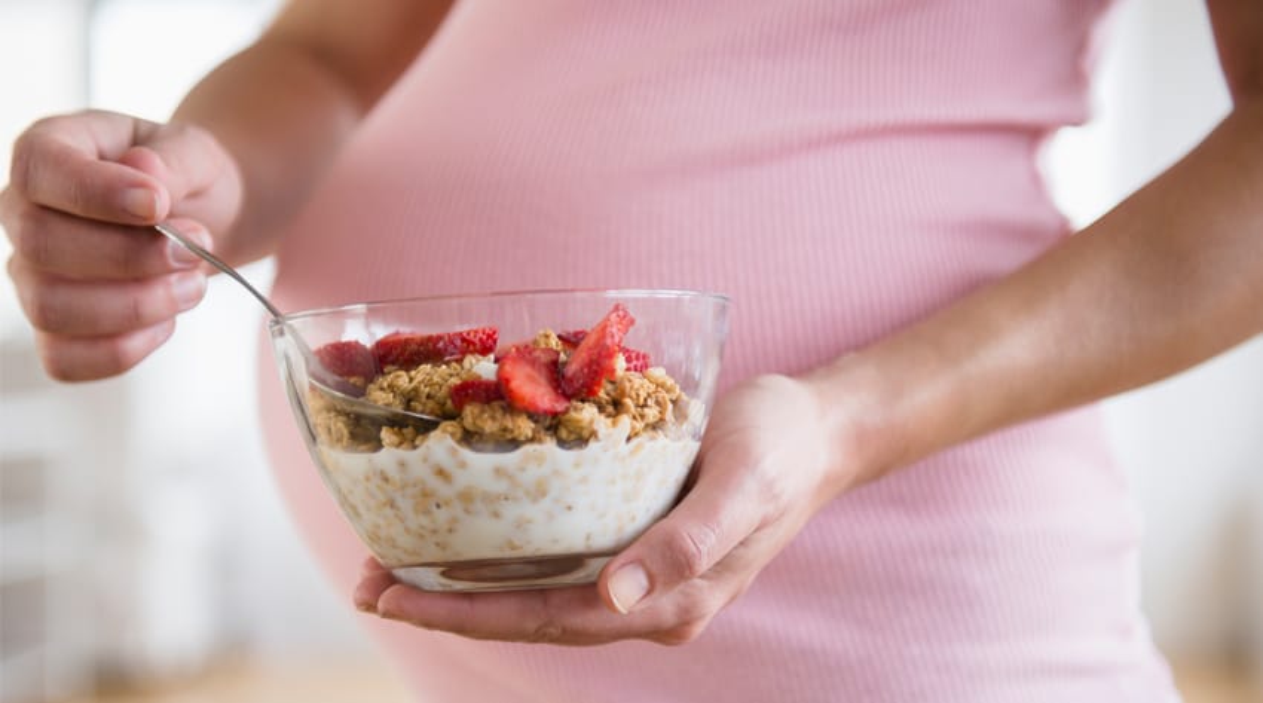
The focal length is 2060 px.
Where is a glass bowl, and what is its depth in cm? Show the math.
Location: (510, 446)
Edges: (314, 451), (710, 402)
Span in the image = sqrt((710 - 314)^2 + (451 - 402)^2) = 399 px
Real span ≈ 12.1 cm
Distance from the camera = focal length * real span / span in the image = 2060 * 12.1 / 399 = 62.5 cm
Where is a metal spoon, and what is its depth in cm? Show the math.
Location: (308, 354)
Edges: (159, 223), (430, 428)
Span in the image = sqrt((430 - 159)^2 + (428 - 223)^2) = 340 px
Real span ≈ 10.4 cm
Distance from the camera = focal length * real span / span in the image = 2060 * 10.4 / 340 = 63.0 cm
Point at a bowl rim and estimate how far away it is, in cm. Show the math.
Location: (513, 293)
Edges: (268, 324), (722, 293)
Span in the image = sqrt((722 - 268)^2 + (324 - 293)^2) = 455 px
Real span ≈ 14.1 cm
Distance from the camera = focal length * real span / span in the image = 2060 * 14.1 / 455 = 63.8 cm
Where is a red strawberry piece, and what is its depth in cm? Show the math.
Location: (433, 347)
Edges: (373, 354), (498, 339)
Span in the image = sqrt((498 - 373)^2 + (354 - 339)^2) = 126 px
Real span ≈ 3.8 cm
Distance from the camera = focal length * real span / span in the image = 2060 * 3.8 / 126 = 62.1 cm
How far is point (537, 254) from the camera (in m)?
0.77
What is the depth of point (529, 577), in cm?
63.5
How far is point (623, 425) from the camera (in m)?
0.61
